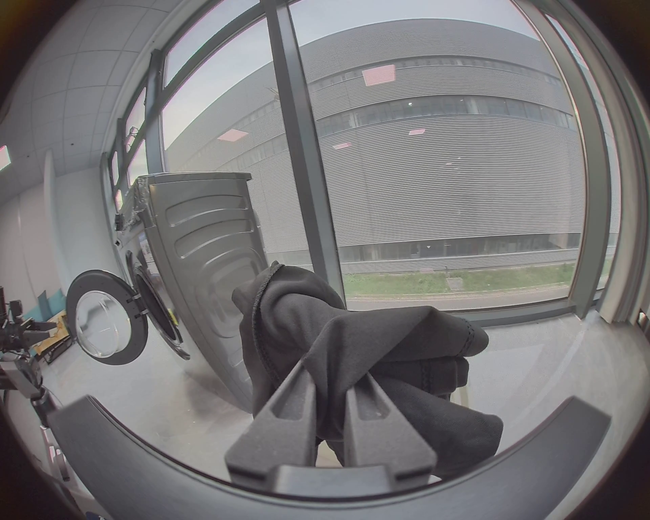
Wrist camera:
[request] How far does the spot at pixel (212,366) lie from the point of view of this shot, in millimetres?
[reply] around 400 millimetres
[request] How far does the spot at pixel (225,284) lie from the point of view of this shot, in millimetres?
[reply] around 480 millimetres
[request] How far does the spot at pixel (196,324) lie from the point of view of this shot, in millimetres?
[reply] around 379 millimetres
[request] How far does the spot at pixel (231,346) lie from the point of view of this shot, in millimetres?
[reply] around 472 millimetres
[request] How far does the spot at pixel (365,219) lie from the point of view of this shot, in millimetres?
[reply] around 711 millimetres
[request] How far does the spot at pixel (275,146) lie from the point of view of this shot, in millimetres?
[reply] around 724 millimetres
